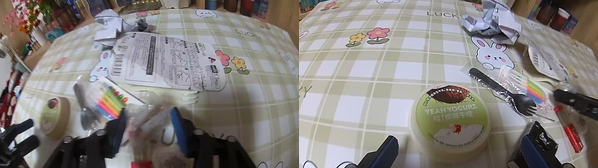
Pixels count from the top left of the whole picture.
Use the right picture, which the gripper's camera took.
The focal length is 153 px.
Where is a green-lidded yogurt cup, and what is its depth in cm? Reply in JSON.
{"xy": [449, 120], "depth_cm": 14.1}
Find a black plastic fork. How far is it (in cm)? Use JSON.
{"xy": [501, 88], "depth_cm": 20.0}
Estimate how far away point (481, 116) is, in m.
0.152
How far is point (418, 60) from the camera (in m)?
0.206
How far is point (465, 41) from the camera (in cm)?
26.2
